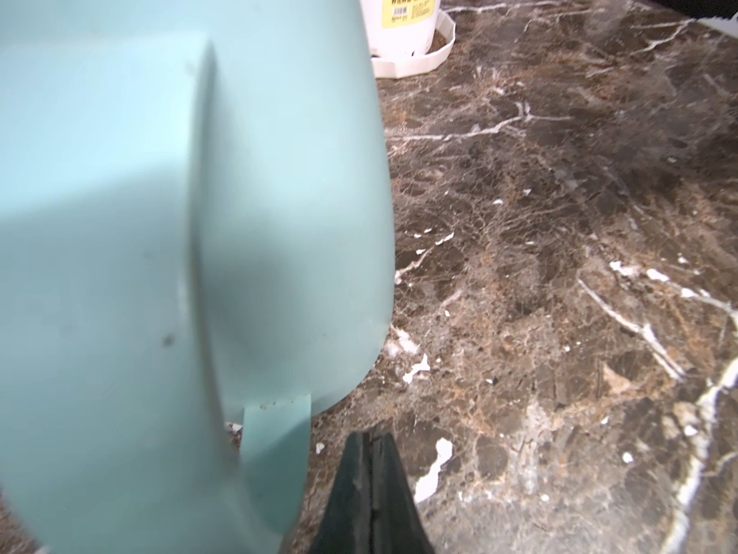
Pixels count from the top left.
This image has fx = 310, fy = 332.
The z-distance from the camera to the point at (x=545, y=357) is 7.0 in.
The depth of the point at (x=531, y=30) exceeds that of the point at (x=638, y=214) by 6.7 in.
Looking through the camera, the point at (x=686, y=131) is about 11.6 in away.
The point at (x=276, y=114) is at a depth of 2.4 in.
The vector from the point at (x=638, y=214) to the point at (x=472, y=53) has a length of 10.3 in.
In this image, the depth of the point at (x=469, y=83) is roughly 13.1 in.
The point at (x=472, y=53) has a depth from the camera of 14.5 in.
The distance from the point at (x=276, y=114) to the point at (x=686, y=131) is 16.4 in.
